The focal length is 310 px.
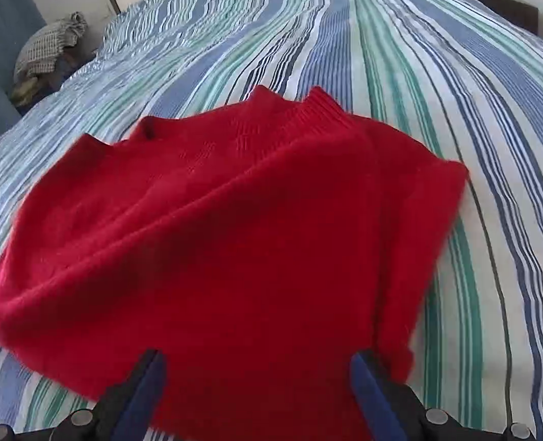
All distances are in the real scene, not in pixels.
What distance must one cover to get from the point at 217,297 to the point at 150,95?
1.291 ft

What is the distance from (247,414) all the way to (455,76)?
0.321m

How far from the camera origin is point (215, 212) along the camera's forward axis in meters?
0.166

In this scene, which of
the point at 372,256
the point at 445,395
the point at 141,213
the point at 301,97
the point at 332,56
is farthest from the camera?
the point at 332,56

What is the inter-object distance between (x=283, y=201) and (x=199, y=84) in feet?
0.960

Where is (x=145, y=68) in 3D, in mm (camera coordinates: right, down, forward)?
(-284, -368, 635)

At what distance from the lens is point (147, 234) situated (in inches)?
6.45

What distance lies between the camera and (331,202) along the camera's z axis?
0.164m

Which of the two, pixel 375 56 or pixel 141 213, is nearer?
pixel 141 213

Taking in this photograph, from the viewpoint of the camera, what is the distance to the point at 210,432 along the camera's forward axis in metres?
0.108

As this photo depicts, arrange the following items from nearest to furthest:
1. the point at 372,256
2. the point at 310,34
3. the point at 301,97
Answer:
the point at 372,256
the point at 301,97
the point at 310,34

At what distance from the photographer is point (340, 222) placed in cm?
15.5

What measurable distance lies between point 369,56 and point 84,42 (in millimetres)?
2341

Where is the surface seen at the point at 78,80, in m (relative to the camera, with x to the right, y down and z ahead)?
(-0.798, -0.636, 1.065)

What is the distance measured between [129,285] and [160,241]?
3.1 cm

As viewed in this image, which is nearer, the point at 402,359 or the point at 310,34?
the point at 402,359

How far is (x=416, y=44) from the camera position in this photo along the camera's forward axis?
0.325 meters

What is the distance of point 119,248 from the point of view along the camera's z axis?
164mm

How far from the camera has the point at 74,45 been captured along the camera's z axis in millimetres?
1598

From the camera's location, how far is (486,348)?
10.7cm

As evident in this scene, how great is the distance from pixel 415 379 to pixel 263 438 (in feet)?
0.226

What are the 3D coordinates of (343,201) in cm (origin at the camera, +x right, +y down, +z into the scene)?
(3.8, -1.0, 16.2)

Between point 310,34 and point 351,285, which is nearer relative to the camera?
point 351,285
